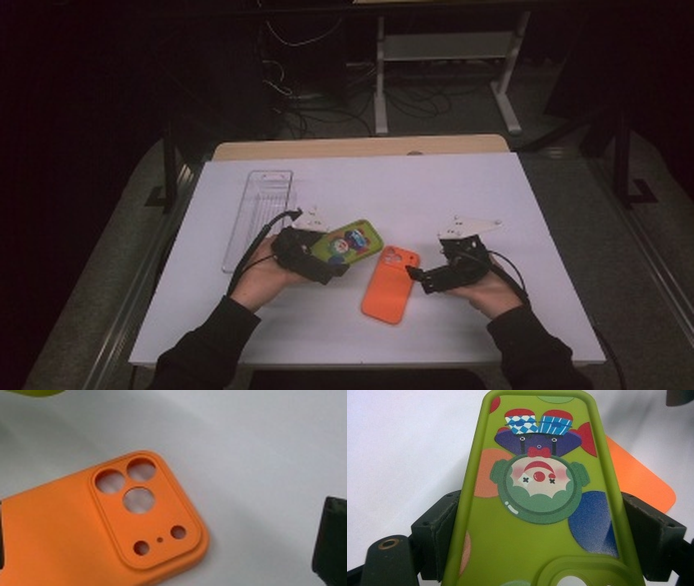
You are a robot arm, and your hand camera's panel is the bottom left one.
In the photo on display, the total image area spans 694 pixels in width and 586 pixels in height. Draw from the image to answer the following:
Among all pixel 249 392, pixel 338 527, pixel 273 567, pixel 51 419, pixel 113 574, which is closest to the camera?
pixel 338 527

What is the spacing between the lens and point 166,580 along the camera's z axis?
0.539ft

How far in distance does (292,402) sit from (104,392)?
13.3 centimetres

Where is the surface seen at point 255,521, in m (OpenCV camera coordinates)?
(0.043, 0.018, 0.186)

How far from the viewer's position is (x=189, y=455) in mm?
209

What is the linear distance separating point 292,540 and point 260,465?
0.05 metres

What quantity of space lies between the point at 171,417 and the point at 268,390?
7.6cm

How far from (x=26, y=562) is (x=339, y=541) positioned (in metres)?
0.13

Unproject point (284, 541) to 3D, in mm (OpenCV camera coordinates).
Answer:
(56, 28, 181)

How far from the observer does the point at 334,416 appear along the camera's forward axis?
236mm

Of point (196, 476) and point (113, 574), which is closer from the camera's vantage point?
point (113, 574)

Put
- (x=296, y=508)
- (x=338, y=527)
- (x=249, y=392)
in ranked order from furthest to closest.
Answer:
(x=249, y=392) > (x=296, y=508) > (x=338, y=527)

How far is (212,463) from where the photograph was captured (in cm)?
20.7

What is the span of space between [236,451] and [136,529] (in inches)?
3.46

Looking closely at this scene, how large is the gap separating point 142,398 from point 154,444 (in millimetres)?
46

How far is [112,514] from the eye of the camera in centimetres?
16.7

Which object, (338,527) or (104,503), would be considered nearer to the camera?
(338,527)

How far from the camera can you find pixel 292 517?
189 mm

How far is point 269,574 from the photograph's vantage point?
0.17 metres

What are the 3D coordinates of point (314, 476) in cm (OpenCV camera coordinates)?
(8.1, -0.7, 20.6)

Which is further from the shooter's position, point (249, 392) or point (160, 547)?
point (249, 392)

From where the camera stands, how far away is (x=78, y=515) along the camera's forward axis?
167mm

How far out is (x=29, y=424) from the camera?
217 millimetres
